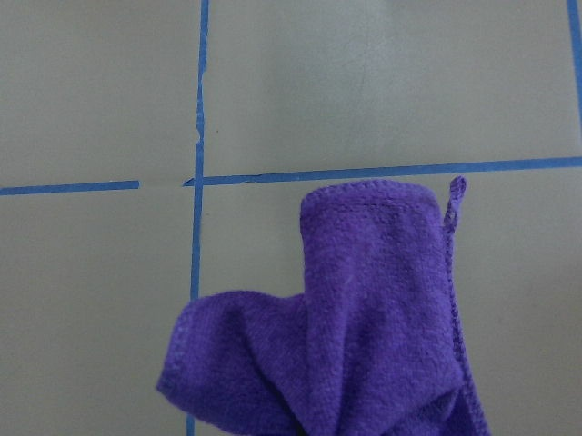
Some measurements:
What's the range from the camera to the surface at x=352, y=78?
460 millimetres

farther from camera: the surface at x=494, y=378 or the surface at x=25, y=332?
the surface at x=25, y=332

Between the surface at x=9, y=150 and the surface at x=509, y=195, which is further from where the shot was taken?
the surface at x=9, y=150

